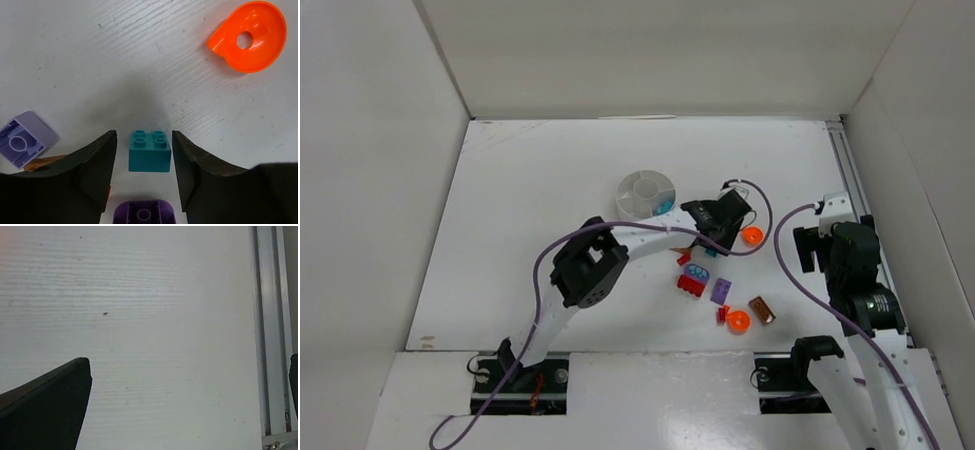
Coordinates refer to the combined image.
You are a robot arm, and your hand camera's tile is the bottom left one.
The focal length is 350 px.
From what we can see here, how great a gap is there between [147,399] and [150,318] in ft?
0.251

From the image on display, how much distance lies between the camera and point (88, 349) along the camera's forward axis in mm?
317

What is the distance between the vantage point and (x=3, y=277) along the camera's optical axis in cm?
30.0

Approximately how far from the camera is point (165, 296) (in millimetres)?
342

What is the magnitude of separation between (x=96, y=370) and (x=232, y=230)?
0.209 metres

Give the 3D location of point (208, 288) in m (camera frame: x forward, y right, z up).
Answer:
(0.357, 0.063, 0.052)

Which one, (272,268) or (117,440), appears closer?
(117,440)

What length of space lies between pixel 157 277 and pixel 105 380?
0.110 metres

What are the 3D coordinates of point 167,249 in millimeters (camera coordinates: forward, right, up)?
(346, 19, 90)

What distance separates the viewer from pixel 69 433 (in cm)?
13.1

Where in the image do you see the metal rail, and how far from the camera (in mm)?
(265, 281), 396 mm

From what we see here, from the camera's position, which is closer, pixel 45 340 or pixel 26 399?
pixel 26 399

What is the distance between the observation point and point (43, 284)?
0.310 metres

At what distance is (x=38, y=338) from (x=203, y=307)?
158mm

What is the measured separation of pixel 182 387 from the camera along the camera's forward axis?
340mm

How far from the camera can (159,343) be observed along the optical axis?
33.7 centimetres

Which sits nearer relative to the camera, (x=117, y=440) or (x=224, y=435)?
(x=117, y=440)

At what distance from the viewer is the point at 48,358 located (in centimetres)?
30.7
